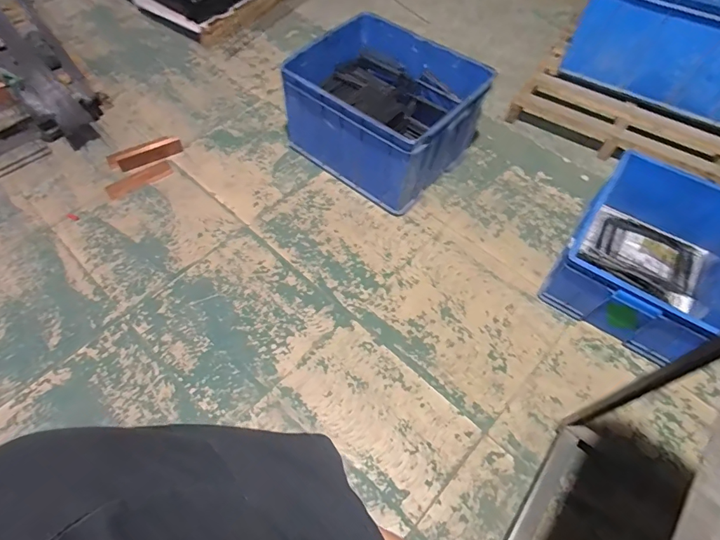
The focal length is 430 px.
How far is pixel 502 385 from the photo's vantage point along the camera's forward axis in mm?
1262

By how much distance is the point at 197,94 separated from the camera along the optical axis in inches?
74.99

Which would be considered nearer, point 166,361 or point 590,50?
point 166,361

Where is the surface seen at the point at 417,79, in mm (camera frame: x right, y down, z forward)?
(209, -705, 1634)

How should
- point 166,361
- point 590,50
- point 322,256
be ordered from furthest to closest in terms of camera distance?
point 590,50 > point 322,256 > point 166,361

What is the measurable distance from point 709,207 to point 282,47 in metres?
1.84

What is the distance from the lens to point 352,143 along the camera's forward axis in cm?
150.2

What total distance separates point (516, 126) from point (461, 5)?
1019 mm

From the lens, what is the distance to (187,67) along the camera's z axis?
202.3 centimetres

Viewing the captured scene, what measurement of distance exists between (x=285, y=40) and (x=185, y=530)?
233.8 centimetres

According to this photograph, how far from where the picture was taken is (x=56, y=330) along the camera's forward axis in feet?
4.15

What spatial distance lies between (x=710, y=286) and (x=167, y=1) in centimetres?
252.0

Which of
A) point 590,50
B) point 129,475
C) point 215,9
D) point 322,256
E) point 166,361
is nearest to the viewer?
point 129,475

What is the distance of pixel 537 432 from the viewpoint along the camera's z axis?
1199 mm

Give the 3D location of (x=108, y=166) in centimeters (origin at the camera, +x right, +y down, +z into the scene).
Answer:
(-98.7, -40.5, 162.6)

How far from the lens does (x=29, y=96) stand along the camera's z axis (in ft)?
5.44

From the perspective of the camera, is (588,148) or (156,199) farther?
(588,148)

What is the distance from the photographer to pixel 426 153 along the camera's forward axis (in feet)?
4.73

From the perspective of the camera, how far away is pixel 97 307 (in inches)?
51.83

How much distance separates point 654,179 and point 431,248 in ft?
2.37

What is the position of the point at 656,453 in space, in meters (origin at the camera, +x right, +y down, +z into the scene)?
(0.738, 0.461, 1.159)

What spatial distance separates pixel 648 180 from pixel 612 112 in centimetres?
42.9

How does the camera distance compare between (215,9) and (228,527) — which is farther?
(215,9)
